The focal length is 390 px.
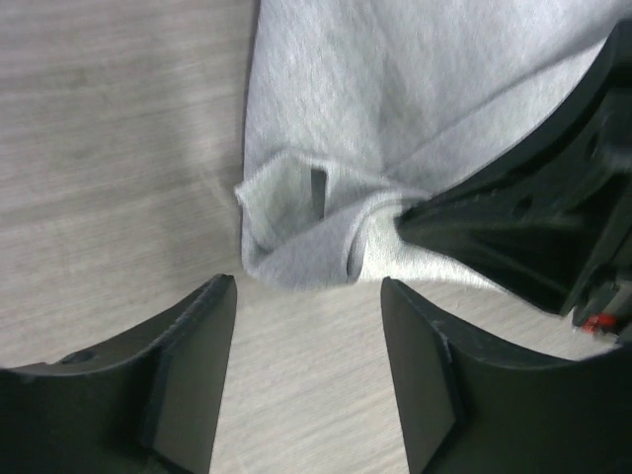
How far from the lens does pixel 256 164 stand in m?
0.175

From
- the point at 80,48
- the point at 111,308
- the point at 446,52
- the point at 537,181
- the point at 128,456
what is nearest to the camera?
the point at 128,456

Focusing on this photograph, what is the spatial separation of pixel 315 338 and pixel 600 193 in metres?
0.147

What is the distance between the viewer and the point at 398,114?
19.7 centimetres

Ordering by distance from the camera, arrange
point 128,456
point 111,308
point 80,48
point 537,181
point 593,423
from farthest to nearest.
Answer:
1. point 111,308
2. point 80,48
3. point 537,181
4. point 128,456
5. point 593,423

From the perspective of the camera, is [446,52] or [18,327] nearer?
[18,327]

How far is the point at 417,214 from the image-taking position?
0.185 metres

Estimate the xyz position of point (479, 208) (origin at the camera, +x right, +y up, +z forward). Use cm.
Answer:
(6.2, 1.2, 14.8)

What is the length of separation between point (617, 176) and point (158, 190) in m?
0.158

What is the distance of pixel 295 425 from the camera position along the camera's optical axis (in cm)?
21.6

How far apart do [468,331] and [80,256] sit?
0.497ft

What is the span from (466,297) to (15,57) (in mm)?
249

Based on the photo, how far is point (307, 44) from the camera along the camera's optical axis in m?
0.169

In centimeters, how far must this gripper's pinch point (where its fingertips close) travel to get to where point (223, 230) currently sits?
5.4

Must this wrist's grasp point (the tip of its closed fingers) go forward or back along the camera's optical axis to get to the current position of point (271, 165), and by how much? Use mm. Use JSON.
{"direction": "forward", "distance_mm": 19}

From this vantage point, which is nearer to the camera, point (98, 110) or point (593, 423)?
point (593, 423)

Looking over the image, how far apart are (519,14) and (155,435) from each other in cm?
25.7

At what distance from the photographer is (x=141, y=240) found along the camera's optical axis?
0.167 metres

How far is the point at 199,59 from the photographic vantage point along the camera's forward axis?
16.1 cm

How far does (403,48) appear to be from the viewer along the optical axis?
0.192 metres

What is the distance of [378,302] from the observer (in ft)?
0.717

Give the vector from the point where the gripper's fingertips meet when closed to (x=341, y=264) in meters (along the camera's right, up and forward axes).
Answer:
(0.013, 0.009, -0.001)

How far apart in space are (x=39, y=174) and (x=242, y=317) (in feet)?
0.342

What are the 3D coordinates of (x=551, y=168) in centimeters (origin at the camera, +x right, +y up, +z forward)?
(7.2, 2.2, 11.7)

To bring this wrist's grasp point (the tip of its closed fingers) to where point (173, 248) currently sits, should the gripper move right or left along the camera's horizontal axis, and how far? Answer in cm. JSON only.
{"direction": "left", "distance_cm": 6.1}

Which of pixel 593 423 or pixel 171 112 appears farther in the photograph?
pixel 171 112

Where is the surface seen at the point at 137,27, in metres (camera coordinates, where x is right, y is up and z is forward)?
(-0.070, 0.083, 0.150)
